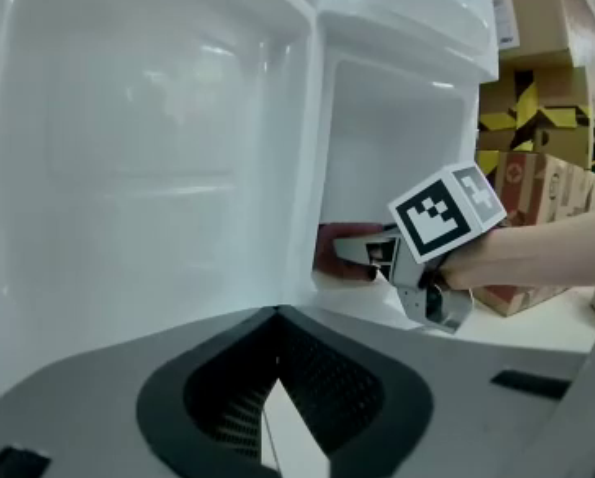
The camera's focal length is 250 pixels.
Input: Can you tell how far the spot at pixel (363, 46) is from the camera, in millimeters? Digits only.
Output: 227
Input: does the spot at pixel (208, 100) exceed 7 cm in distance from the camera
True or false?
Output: true
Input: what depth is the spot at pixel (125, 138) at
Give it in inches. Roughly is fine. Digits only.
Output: 5
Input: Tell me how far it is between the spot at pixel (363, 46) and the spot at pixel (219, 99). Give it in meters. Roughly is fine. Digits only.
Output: 0.19
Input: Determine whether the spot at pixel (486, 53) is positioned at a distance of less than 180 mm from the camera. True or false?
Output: false
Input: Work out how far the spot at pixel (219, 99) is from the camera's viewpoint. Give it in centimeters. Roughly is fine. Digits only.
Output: 17
